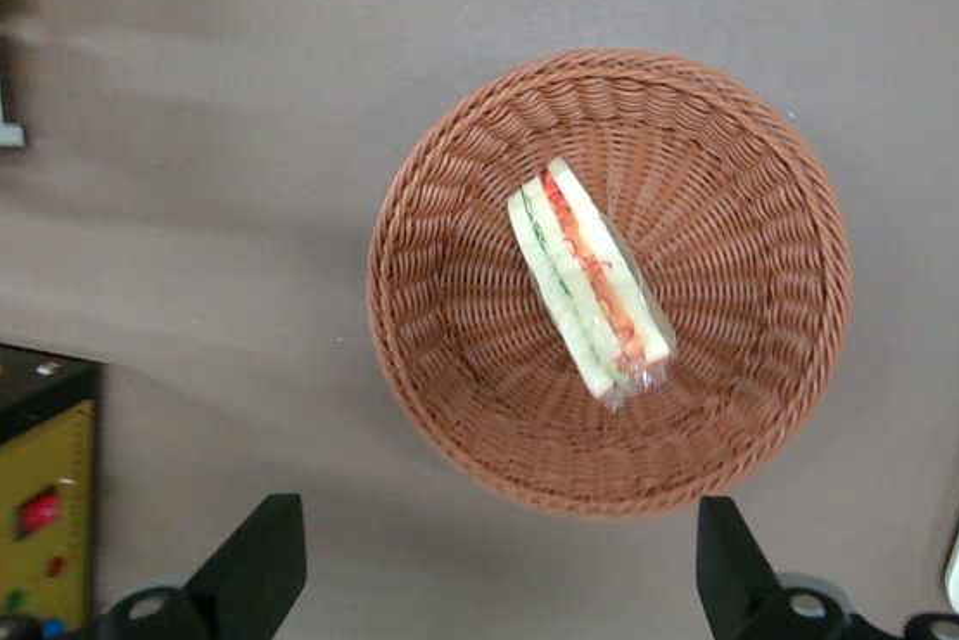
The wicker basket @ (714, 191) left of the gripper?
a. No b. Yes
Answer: a
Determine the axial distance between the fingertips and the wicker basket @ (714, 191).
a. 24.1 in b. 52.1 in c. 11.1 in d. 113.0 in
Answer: c
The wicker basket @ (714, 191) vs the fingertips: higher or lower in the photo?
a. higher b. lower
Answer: a
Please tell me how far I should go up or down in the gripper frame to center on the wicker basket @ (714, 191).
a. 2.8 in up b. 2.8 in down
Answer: a
